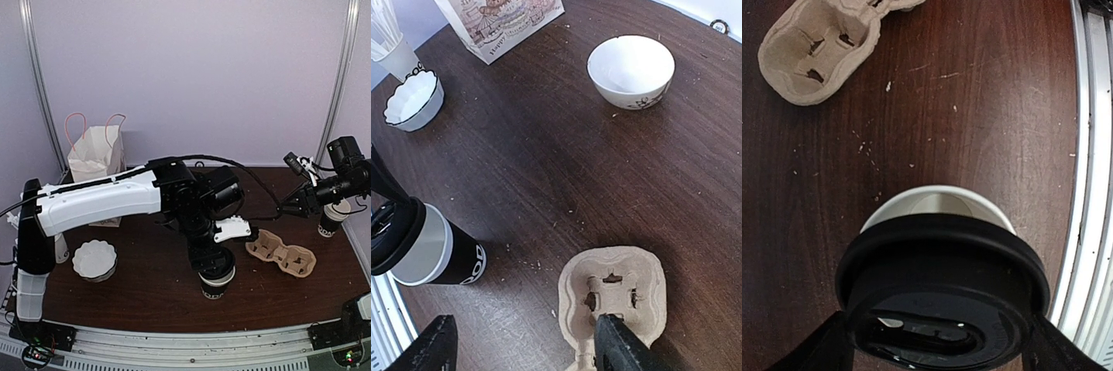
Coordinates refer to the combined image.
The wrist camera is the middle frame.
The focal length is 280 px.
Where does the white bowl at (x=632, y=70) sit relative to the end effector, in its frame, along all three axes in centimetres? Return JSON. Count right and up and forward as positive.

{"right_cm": 16.1, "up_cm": 9.1, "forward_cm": 34.0}

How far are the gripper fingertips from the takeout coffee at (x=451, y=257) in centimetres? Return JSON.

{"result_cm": 19.1}

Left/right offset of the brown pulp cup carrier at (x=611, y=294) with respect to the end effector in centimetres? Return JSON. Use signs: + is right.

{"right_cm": 9.7}

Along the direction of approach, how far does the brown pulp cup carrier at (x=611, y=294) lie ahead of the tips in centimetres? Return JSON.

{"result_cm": 14.4}

